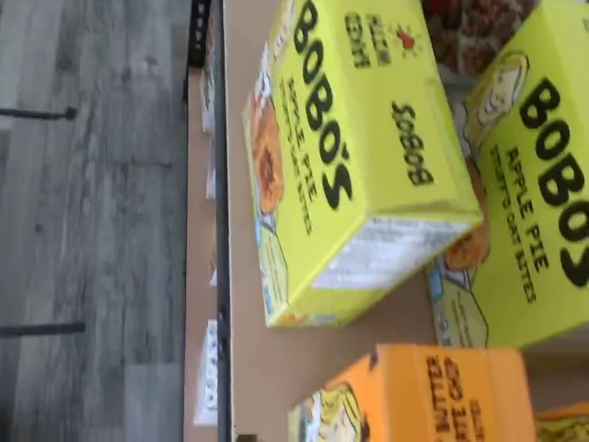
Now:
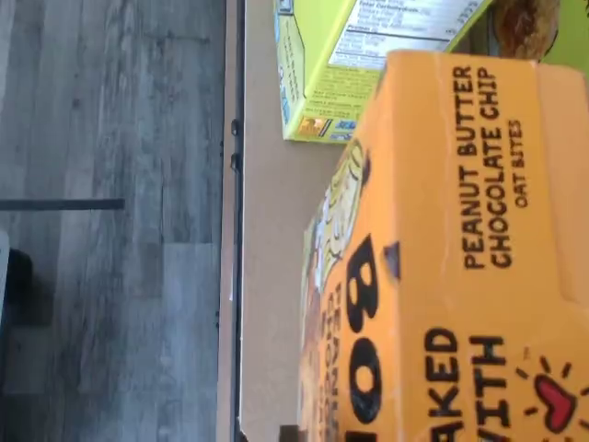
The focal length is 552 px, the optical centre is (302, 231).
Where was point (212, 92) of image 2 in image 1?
[174, 213]
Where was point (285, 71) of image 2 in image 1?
[268, 272]
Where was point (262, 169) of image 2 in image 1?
[249, 355]
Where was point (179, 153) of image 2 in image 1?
[142, 273]
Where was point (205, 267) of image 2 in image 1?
[167, 389]
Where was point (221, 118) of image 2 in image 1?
[183, 238]
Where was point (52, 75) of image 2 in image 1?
[16, 202]
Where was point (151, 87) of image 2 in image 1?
[114, 210]
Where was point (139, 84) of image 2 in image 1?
[102, 207]
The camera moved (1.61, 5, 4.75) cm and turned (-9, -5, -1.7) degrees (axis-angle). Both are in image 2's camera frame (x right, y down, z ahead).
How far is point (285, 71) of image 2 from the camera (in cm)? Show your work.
Match in image 1: (268, 272)
Lens distortion: small
With the camera's turn undone = (268, 272) rotated by (9, 5, 1.7) degrees = (316, 185)
Disparity in y = 185 - 71 = 114 px
Pixels from centre = 185 - 231 = -46 px
Depth = (focal length * move down - pixels from centre * move ahead) / disparity = (552 * 5 - (-46) * 4.75) / 114 = (2760 - (-218.5)) / 114 = 2978.5 / 114 = 26.1 cm
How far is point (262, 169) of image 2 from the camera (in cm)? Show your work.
Match in image 1: (249, 355)
Lens distortion: small
With the camera's turn undone = (249, 355) rotated by (9, 5, 1.7) degrees = (296, 265)
Disparity in y = 265 - 169 = 96 px
Pixels from centre = 265 - 231 = 34 px
Depth = (focal length * move down - pixels from centre * move ahead) / disparity = (552 * 5 - 34 * 4.75) / 96 = (2760 - 161.5) / 96 = 2598.5 / 96 = 27.1 cm
